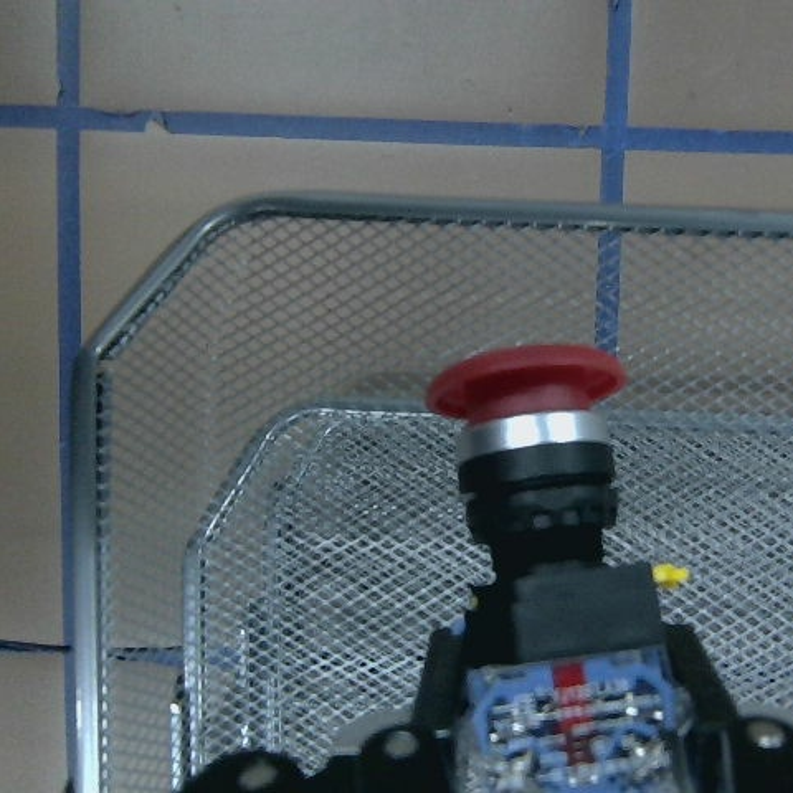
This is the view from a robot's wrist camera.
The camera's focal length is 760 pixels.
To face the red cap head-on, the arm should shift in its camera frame up.
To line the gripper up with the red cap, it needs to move 13mm left.
